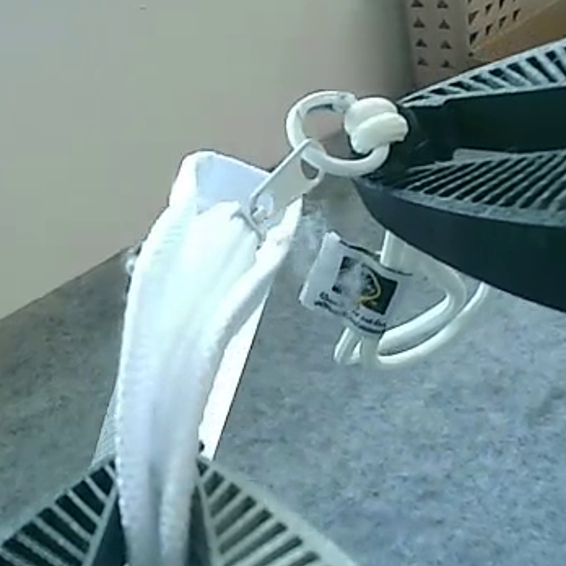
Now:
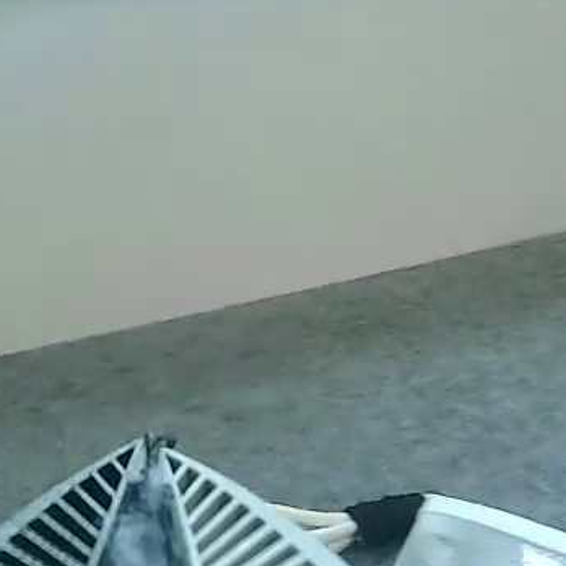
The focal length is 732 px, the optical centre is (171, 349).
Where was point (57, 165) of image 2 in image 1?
out of view
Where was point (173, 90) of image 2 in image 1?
out of view
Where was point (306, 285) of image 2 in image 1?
[97, 264]
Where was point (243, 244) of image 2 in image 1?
[28, 246]
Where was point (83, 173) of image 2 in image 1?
out of view
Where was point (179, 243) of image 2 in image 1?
out of view
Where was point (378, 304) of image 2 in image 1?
hidden
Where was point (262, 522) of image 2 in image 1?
on the gripper
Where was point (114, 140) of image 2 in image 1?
out of view
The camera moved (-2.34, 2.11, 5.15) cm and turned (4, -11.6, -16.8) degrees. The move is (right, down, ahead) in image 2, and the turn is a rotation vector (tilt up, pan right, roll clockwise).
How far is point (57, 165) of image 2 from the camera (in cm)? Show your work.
In image 1: out of view, so can't triangulate
Depth ≈ 44.1 cm
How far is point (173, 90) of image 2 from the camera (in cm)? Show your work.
In image 1: out of view, so can't triangulate
Depth ≈ 43.1 cm
